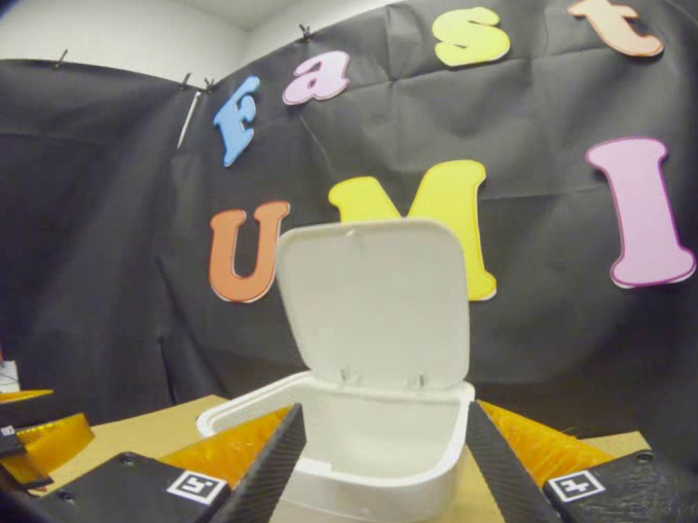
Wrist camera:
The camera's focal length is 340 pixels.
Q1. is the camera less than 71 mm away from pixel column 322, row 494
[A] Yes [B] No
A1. [B] No

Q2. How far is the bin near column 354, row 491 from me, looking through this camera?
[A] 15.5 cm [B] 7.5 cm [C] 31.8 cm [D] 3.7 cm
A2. [A] 15.5 cm

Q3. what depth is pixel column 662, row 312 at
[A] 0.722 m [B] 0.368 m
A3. [B] 0.368 m

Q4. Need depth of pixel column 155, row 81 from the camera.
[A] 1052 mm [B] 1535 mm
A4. [A] 1052 mm

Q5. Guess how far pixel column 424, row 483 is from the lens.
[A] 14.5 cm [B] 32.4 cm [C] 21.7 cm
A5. [A] 14.5 cm

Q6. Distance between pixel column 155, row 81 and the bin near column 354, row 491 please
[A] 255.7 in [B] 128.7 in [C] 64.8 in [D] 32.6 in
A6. [C] 64.8 in

